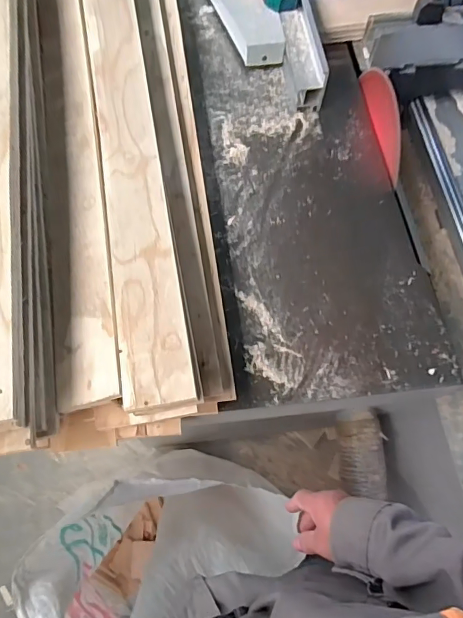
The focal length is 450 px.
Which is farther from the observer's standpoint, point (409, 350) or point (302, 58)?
point (302, 58)

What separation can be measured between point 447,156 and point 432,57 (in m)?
0.186

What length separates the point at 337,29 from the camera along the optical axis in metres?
0.977

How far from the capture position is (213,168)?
32.92 inches

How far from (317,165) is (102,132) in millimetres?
377

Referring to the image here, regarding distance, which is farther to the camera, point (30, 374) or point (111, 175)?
point (111, 175)

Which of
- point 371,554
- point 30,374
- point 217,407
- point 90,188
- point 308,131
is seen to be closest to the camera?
point 371,554

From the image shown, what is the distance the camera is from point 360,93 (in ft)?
2.986

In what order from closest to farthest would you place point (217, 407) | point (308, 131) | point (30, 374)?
point (30, 374)
point (217, 407)
point (308, 131)

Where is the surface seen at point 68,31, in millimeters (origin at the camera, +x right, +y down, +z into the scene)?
(-322, -535, 916)

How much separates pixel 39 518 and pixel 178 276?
1050 mm

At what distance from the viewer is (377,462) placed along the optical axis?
42.55 inches

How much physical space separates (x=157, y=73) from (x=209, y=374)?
1.950ft

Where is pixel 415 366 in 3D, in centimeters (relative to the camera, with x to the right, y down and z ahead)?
(26.8, 8.8, 67.8)

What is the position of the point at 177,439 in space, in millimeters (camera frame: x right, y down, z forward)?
(-172, 415, 1370)

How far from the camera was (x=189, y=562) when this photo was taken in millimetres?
695

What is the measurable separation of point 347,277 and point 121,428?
42.3cm

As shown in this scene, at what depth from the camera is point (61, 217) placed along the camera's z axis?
29.14 inches

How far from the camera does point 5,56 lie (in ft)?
2.498

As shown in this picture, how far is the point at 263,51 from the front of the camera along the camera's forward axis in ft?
3.002

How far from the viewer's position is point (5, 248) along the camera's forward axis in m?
0.587

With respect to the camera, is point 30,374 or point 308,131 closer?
point 30,374

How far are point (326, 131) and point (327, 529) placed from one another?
68.7 centimetres
